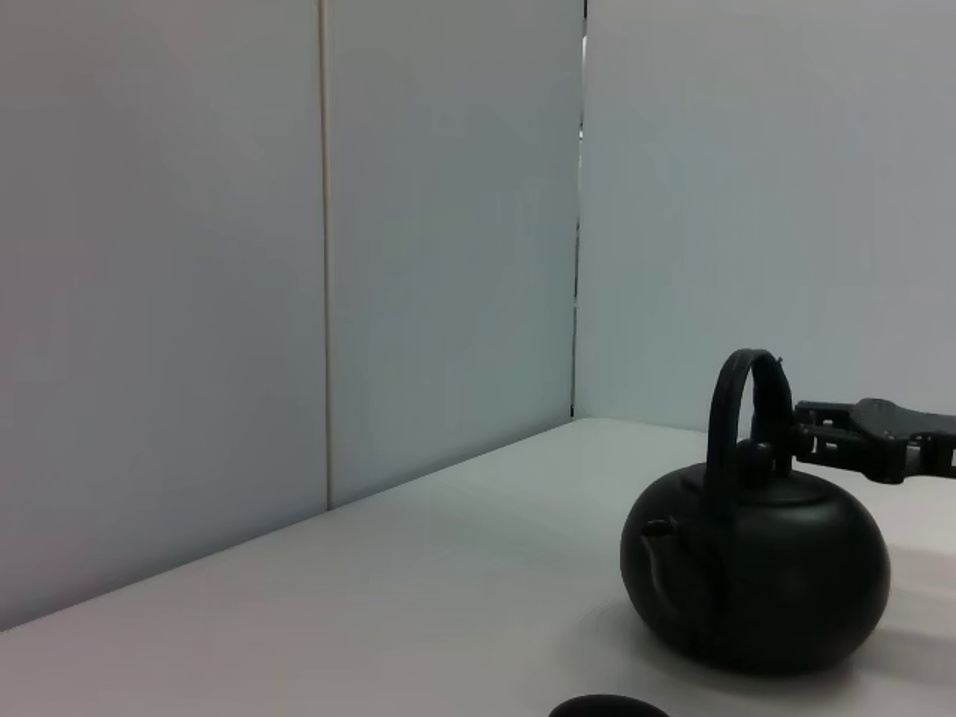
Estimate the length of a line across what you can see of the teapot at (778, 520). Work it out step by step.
Actual span ~ 16.0 cm
Edges: (702, 663), (841, 403)
Span in pixels = sqrt((841 - 702)**2 + (663 - 403)**2) = 295 px
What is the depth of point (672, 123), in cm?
94.1
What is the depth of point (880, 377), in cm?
86.9
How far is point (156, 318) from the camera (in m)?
0.570
